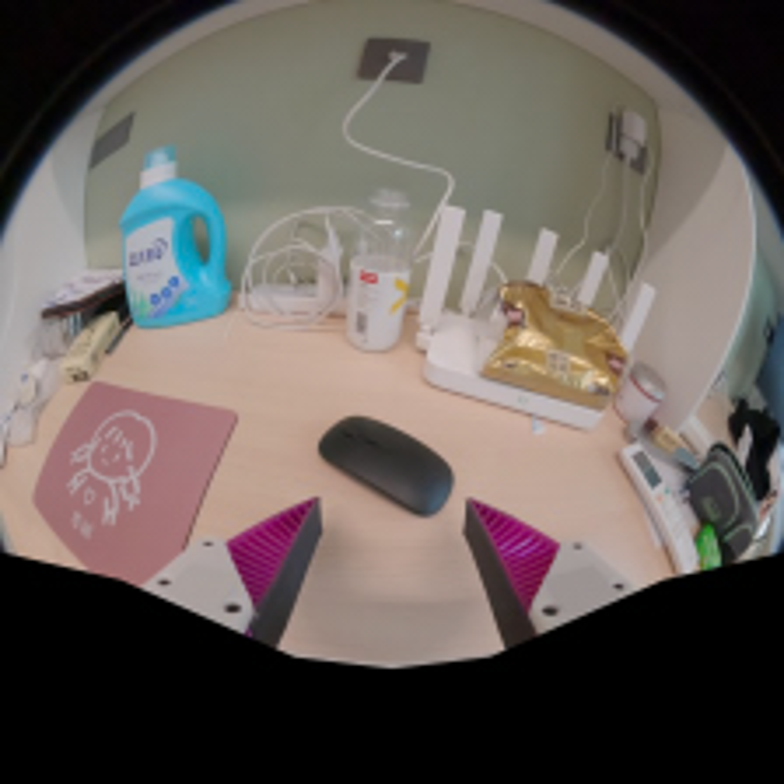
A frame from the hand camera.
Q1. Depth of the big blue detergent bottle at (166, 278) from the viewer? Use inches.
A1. 12.2 inches.

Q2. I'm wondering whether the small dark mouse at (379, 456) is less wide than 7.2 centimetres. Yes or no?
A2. Yes.

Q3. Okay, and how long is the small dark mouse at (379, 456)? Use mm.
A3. 104 millimetres.

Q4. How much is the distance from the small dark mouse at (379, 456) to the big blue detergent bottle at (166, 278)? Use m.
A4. 0.372 metres.

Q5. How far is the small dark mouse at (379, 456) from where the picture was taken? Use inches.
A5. 8.8 inches.

